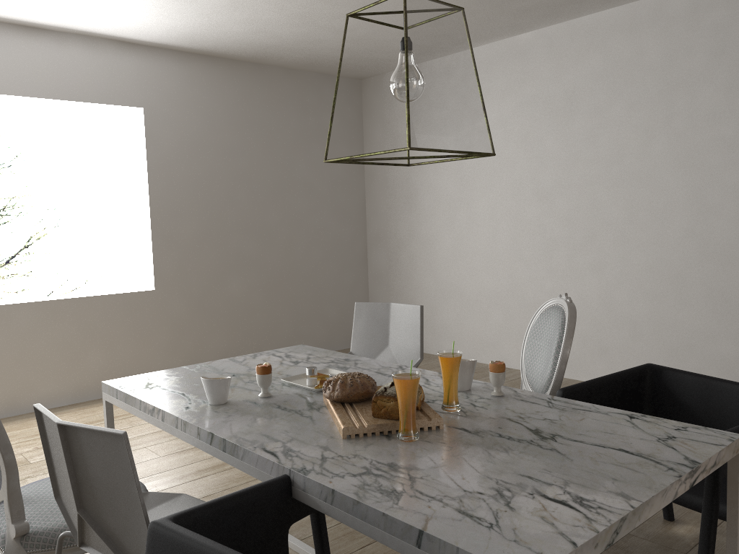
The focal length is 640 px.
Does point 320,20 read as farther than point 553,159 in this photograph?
No

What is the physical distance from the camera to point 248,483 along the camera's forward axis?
277 cm

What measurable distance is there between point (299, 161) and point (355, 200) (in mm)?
666

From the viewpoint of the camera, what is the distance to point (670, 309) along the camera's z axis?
382cm

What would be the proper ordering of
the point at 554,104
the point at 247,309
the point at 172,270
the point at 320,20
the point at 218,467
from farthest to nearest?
the point at 247,309 > the point at 172,270 > the point at 554,104 > the point at 320,20 > the point at 218,467

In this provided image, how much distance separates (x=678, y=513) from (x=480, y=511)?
1.59 metres

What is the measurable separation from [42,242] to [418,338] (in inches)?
117

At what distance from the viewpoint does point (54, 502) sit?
1726mm

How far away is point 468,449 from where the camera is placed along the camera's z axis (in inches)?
58.3

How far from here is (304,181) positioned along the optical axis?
5328 millimetres

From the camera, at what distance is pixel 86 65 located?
414cm

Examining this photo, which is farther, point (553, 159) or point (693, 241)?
point (553, 159)

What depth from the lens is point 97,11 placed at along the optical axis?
3692 millimetres

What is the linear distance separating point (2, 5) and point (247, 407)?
119 inches

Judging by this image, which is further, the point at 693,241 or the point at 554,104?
the point at 554,104

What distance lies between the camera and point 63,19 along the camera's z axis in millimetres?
3811

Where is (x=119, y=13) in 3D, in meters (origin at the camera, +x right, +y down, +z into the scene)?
(-1.46, -1.54, 3.73)

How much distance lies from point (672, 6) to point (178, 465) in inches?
144

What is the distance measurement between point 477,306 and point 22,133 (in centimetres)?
343

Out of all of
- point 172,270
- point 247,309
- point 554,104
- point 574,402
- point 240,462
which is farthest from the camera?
point 247,309

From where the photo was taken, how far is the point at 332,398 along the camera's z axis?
1.78 m

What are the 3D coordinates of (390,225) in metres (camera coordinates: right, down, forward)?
(0.19, -0.45, 5.56)

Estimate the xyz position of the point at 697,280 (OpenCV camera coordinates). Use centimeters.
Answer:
(189, 2, 369)
